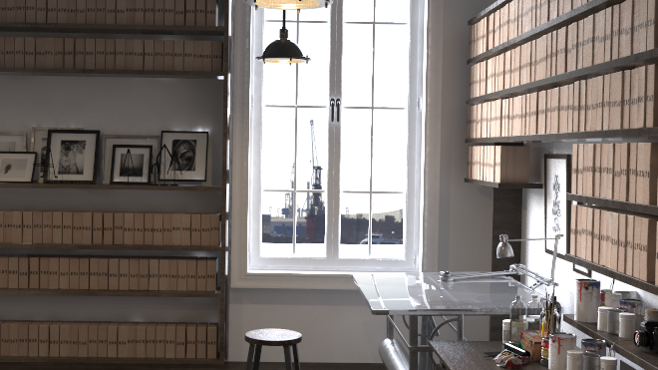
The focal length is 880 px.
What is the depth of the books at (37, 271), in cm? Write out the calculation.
Endpoints: (38, 257), (38, 288)
True size ≈ 22.4 cm
Apparent size = 288 − 257 = 31 px
Depth = focal length × true size / apparent size = 880 × 22.4 / 31 = 635.9 cm
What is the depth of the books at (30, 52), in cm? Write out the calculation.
Endpoints: (30, 36), (30, 69)
True size ≈ 23.2 cm
Apparent size = 69 − 36 = 33 px
Depth = focal length × true size / apparent size = 880 × 23.2 / 33 = 618.7 cm
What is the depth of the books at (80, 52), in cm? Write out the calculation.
Endpoints: (80, 38), (79, 70)
True size ≈ 23.0 cm
Apparent size = √((80 − 79)² + (70 − 38)²) = 32 px
Depth = focal length × true size / apparent size = 880 × 23.0 / 32 = 632.5 cm
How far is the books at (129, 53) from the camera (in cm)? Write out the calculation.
Endpoints: (130, 38), (128, 71)
True size ≈ 23.0 cm
Apparent size = √((130 − 128)² + (71 − 38)²) = 33 px
Depth = focal length × true size / apparent size = 880 × 23.0 / 33 = 613.3 cm
